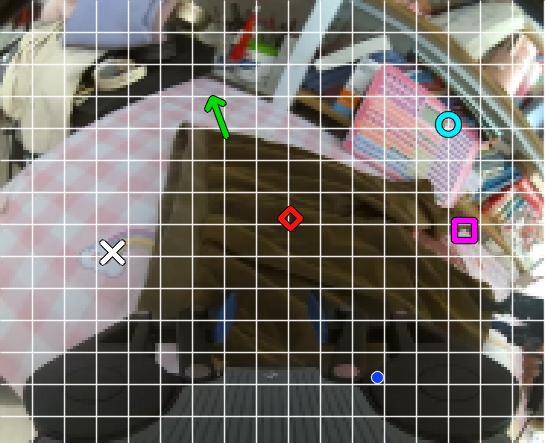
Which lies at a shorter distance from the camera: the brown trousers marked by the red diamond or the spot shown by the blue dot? spot shown by the blue dot
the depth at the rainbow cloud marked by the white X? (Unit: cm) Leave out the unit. 17.7
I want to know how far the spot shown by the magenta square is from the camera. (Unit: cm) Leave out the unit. 50.0
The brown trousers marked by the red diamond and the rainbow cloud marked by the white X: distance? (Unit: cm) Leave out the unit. 15.4
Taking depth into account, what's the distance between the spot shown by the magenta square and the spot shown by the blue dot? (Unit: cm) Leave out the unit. 63.3
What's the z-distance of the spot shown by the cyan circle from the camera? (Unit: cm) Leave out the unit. 42.0
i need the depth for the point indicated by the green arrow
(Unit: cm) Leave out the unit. 40.8
